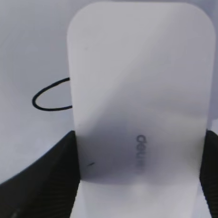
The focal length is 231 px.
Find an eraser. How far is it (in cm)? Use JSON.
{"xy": [141, 86], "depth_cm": 10.0}
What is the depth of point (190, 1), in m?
0.117
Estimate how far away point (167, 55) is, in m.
0.096
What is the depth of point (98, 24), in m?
0.092
